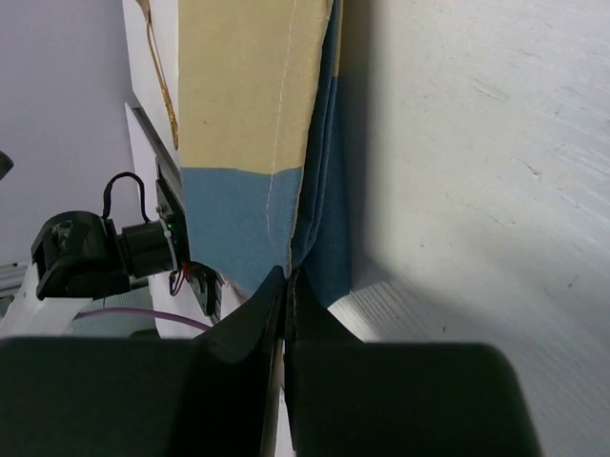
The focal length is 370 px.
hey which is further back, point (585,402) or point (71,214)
Point (71,214).
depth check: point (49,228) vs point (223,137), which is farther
Point (49,228).
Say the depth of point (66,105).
About 573 mm.
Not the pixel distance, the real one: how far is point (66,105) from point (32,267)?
About 308 mm.
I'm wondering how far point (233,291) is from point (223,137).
About 167 mm.
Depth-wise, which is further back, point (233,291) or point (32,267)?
Point (32,267).
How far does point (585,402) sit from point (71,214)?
About 438 mm.
